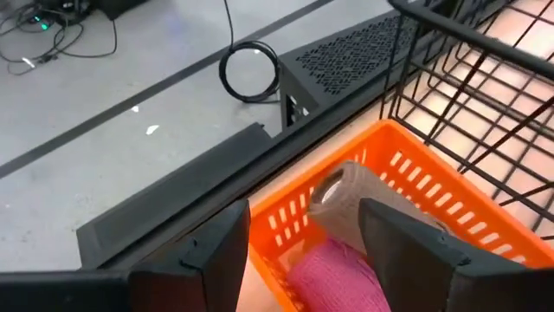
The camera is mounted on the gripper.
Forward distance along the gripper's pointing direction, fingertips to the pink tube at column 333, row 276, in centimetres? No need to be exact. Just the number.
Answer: 1
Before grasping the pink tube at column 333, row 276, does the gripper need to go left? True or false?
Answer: false
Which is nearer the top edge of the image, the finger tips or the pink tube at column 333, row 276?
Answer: the finger tips
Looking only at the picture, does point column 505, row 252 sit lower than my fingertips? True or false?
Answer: true
